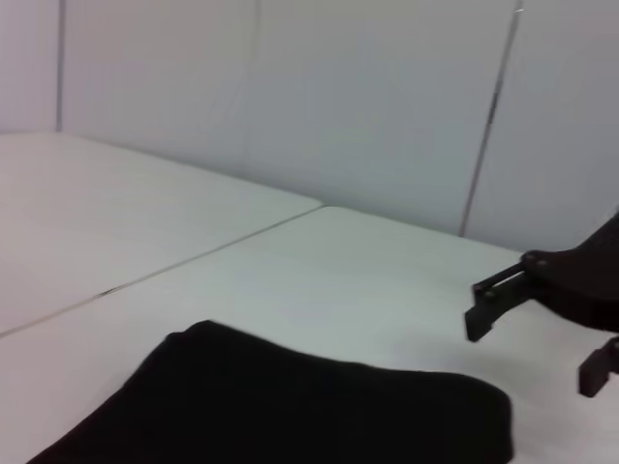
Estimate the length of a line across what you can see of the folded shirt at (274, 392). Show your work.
Physical size: about 25.4 cm
Edges: (115, 392), (504, 392)
Size in pixels = 504 - 115 = 389 px
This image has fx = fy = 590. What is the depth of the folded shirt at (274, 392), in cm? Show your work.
Depth = focal length * physical size / size in pixels = 590 * 25.4 / 389 = 38.5 cm
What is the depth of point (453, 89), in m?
0.784
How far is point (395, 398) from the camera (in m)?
0.394
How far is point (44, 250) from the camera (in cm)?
56.2
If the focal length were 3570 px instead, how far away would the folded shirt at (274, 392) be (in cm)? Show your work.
Depth = focal length * physical size / size in pixels = 3570 * 25.4 / 389 = 233.1 cm
